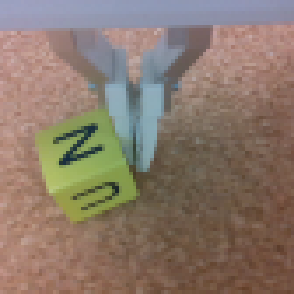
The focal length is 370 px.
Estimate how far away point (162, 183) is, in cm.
18.0
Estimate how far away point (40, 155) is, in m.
0.15
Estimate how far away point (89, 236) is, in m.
0.17
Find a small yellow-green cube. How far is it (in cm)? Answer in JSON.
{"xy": [85, 166], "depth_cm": 14.8}
